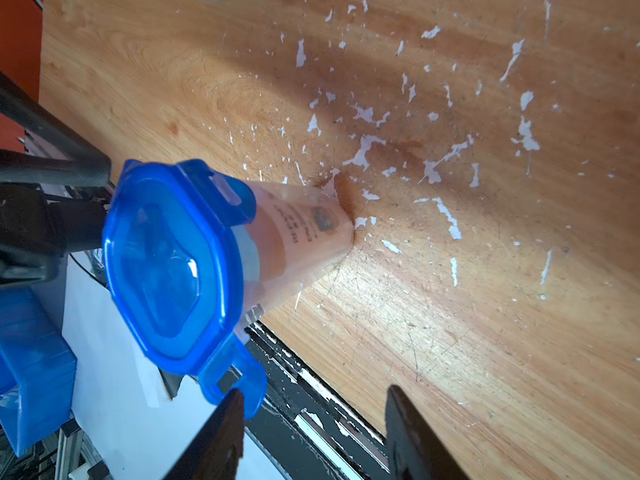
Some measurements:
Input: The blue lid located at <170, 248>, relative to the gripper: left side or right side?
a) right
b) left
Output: b
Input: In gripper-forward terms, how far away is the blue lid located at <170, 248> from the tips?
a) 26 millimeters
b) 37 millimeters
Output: b
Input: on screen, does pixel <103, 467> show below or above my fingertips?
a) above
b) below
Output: b
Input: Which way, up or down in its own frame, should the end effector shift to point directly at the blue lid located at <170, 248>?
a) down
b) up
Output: b
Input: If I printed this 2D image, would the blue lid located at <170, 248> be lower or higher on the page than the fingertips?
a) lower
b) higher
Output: b
